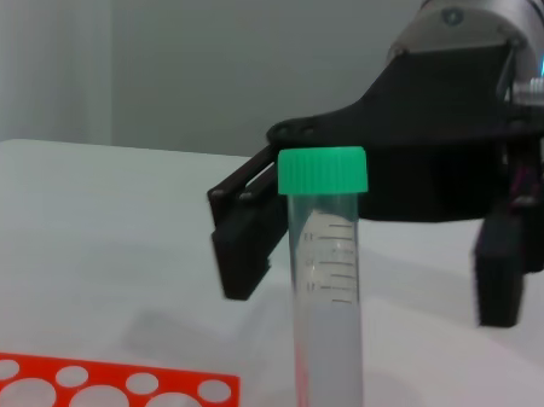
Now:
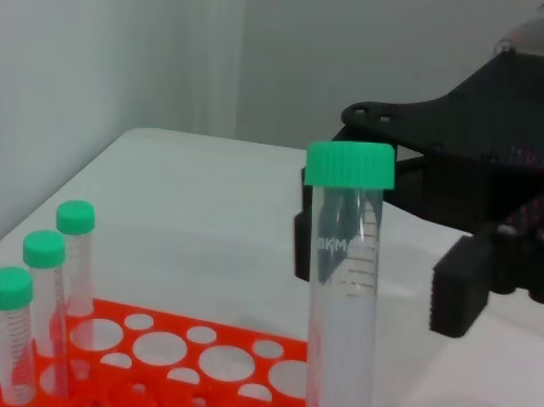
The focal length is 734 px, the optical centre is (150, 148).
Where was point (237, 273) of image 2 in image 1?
[114, 294]
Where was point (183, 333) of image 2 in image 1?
[52, 377]
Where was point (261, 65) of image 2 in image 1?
[135, 65]
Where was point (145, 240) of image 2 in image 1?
[16, 267]
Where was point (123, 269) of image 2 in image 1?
out of view
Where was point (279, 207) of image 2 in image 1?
[156, 217]
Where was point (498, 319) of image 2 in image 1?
[370, 316]
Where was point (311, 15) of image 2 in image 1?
[180, 13]
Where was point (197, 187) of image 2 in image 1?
[71, 203]
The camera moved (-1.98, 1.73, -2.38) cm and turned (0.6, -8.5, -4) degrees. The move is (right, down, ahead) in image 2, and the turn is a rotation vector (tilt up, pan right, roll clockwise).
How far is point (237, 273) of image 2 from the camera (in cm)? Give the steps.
In image 1: (114, 294)
Lens distortion: small
Without the rotation = (114, 294) rotated by (-0.6, 8.5, 4) degrees = (213, 303)
Disparity in y = 303 − 273 = 30 px
Pixels from centre = 303 − 148 = 155 px
Depth = (focal length × move down − pixels from centre × move ahead) / disparity = (734 × 1.73 − 155 × (-2.38)) / 30 = (1269.82 − (-368.9)) / 30 = 1638.72 / 30 = 54.6 cm
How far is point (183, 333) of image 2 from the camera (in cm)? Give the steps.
In image 1: (52, 377)
Lens distortion: small
Without the rotation = (52, 377) rotated by (-0.6, 8.5, 4) degrees = (145, 379)
Disparity in y = 379 − 333 = 46 px
Pixels from centre = 379 − 148 = 231 px
Depth = (focal length × move down − pixels from centre × move ahead) / disparity = (734 × 1.73 − 231 × (-2.38)) / 46 = (1269.82 − (-549.78)) / 46 = 1819.6 / 46 = 39.6 cm
